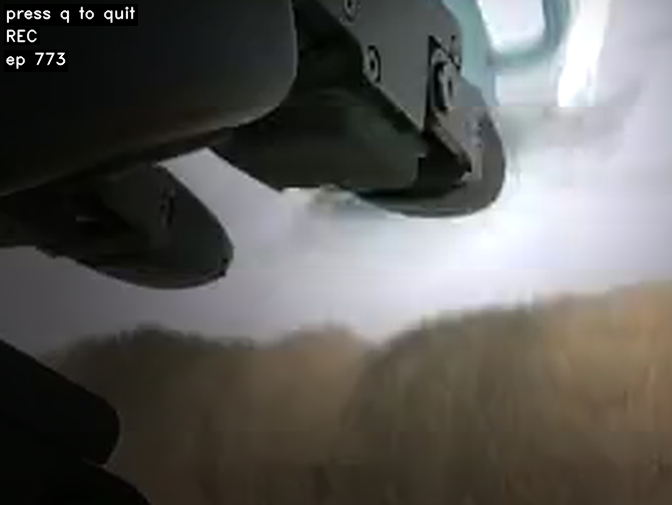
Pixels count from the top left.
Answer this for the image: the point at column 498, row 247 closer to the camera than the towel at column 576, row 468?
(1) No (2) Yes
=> 1
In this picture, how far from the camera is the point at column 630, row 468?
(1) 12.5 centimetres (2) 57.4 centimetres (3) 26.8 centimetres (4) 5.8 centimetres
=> 1
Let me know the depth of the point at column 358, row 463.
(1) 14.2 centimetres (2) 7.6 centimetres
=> 1
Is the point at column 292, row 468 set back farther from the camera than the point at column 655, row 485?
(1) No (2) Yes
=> 2
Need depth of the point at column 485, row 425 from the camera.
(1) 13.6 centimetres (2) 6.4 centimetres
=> 1
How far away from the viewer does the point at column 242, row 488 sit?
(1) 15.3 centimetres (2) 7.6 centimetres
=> 1
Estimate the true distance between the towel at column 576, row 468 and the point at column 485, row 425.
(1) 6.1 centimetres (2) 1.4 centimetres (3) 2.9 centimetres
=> 2
